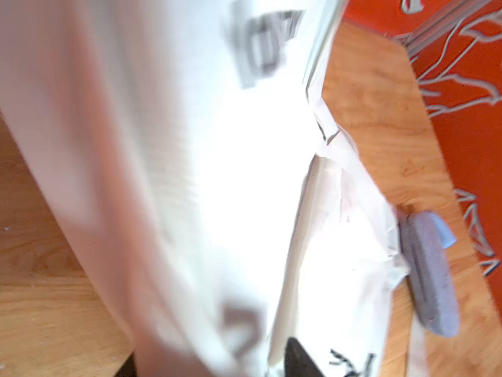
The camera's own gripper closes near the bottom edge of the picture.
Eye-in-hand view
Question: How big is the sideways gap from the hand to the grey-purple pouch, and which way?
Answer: For the fingers to line up with the grey-purple pouch, the hand should shift 298 millimeters right.

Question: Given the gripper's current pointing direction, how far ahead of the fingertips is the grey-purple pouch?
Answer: Measured along the approach axis, the fingertips are short of the grey-purple pouch by 202 millimeters.

